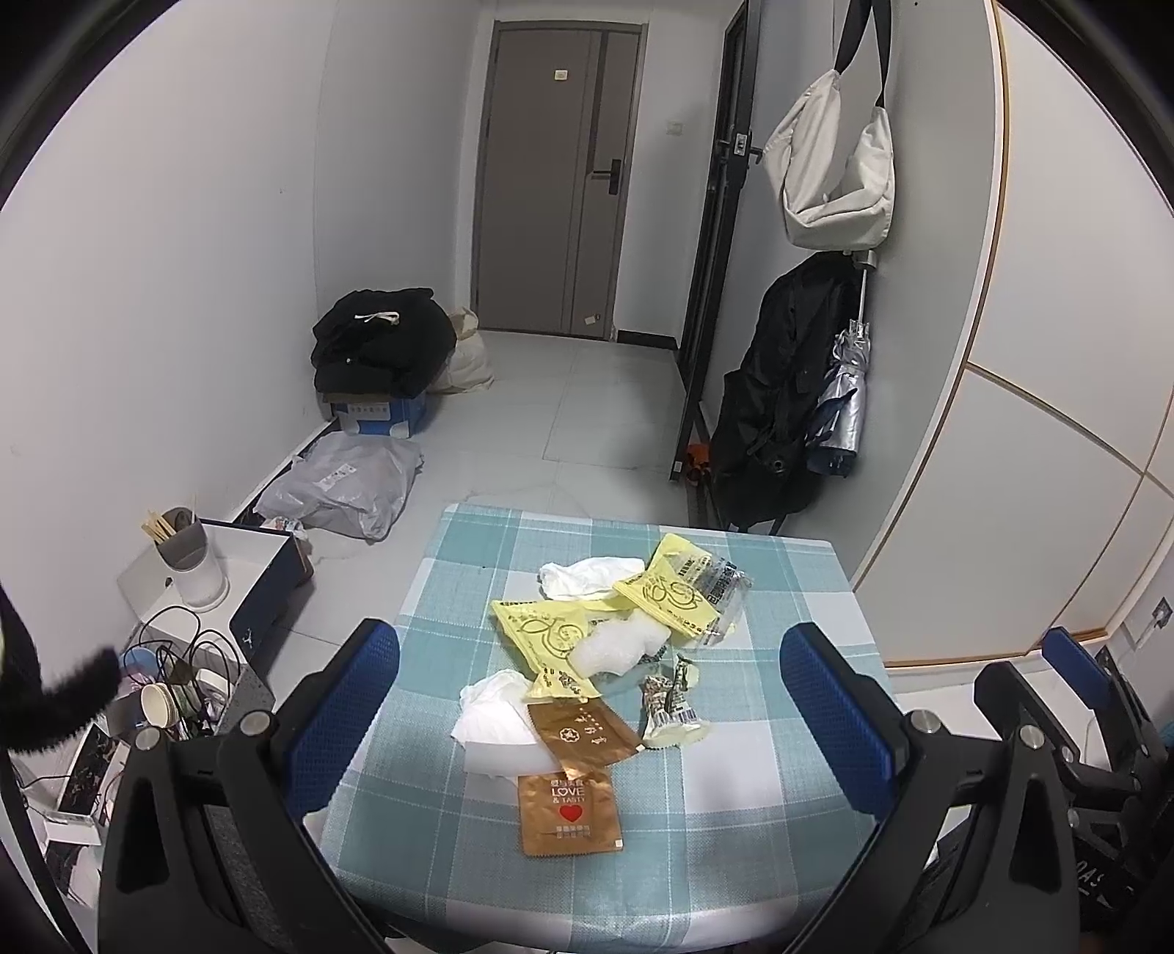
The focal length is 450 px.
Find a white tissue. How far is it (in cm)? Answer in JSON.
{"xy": [588, 577], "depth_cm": 38.1}
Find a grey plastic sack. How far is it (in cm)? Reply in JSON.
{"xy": [352, 481], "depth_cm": 93.6}
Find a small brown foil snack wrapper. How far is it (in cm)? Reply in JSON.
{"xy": [569, 816], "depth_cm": 22.7}
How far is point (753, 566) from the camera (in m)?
0.43
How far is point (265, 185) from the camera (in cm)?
67.4
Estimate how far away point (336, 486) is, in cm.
91.6
